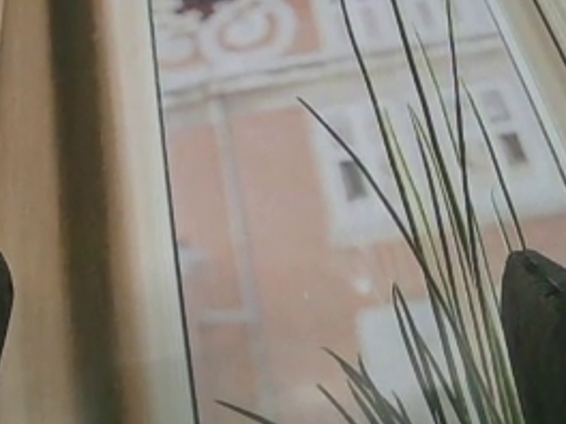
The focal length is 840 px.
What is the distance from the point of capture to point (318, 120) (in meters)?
0.225

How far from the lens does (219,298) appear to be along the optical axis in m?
0.200

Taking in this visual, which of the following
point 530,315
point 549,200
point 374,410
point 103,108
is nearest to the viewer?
point 530,315

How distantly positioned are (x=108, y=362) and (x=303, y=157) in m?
0.071

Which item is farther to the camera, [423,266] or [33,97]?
[33,97]

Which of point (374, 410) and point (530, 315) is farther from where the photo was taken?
point (374, 410)

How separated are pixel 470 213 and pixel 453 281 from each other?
0.019 m

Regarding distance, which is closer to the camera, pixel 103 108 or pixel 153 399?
pixel 153 399

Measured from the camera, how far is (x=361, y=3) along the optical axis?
24.7 cm

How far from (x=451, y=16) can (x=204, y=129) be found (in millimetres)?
80

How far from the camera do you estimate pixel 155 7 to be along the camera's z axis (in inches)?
9.88

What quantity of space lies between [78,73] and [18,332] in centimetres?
7.9

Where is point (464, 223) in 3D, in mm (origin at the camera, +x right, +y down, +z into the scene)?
(45, 3, 208)

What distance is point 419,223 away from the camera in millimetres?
208

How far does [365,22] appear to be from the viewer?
24.3cm

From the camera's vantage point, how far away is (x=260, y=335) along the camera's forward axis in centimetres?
19.5

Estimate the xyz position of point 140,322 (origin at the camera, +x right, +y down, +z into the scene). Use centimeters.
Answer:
(-3.3, 2.6, 19.8)

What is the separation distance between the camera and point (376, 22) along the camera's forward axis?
242 millimetres

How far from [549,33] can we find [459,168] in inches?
2.17

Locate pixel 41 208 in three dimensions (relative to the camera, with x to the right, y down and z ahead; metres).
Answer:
(-0.061, -0.001, 0.214)

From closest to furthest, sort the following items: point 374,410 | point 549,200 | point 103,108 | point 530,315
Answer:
point 530,315
point 374,410
point 549,200
point 103,108

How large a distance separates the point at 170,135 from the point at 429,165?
0.069 metres

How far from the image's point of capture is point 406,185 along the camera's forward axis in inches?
8.40
